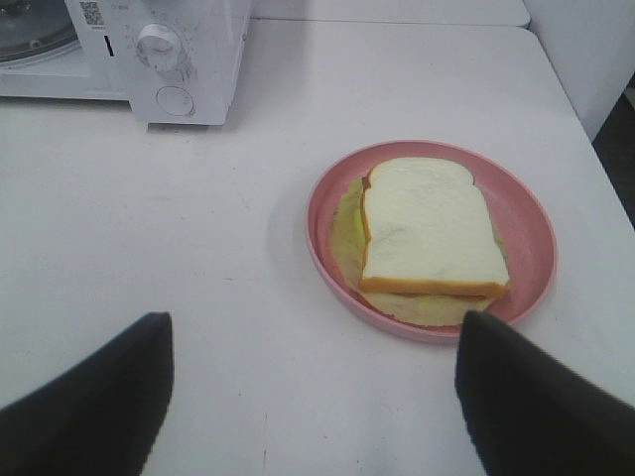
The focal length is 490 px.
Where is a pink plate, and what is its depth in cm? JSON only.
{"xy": [521, 220], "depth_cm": 45.2}
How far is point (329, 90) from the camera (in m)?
0.592
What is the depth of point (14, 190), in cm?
47.7
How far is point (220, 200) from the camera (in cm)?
47.6
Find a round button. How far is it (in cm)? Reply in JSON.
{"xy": [175, 99], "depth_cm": 49.3}
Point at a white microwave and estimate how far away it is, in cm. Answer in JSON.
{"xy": [166, 57], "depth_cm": 43.8}
